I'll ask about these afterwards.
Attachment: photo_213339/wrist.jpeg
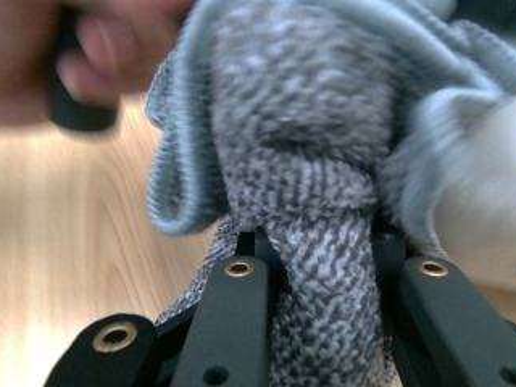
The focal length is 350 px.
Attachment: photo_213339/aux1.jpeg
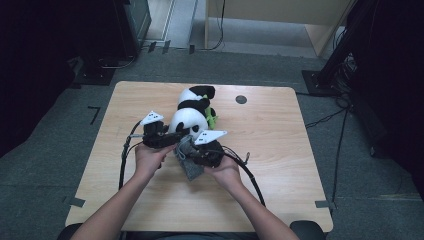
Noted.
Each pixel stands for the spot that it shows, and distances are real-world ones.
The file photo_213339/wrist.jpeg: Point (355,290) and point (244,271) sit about 0.9in from each other.
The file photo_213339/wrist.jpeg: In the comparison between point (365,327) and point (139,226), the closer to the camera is point (365,327).
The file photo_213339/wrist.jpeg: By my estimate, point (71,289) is 7.8in from the camera.
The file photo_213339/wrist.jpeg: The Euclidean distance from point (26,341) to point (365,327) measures 7.3in.
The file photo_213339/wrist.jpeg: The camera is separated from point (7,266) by 8.5in.
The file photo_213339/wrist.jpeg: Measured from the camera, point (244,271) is 2.9in away.
